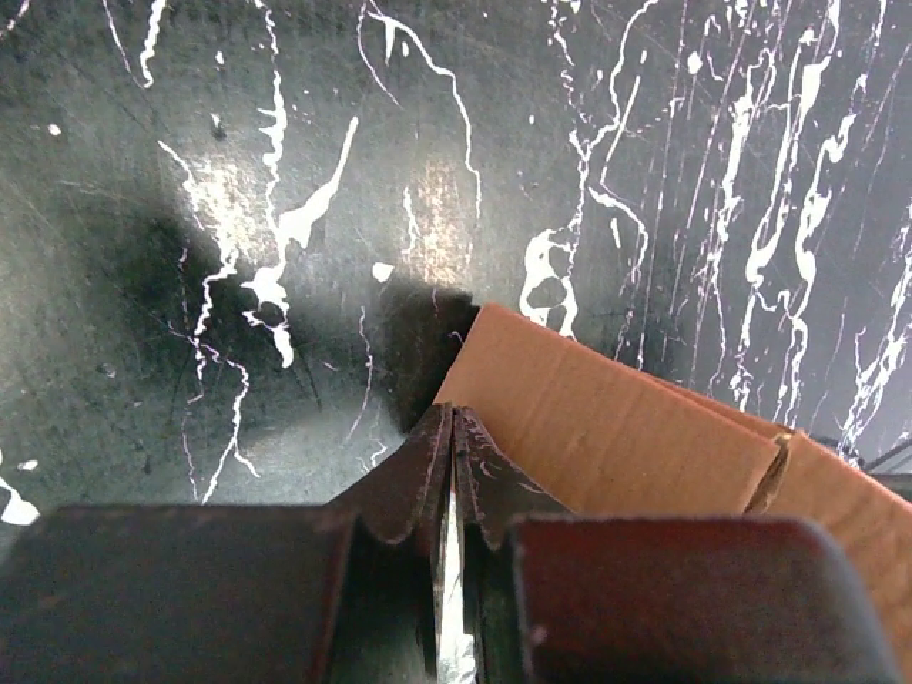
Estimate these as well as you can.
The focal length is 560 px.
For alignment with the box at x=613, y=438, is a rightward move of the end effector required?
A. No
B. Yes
B

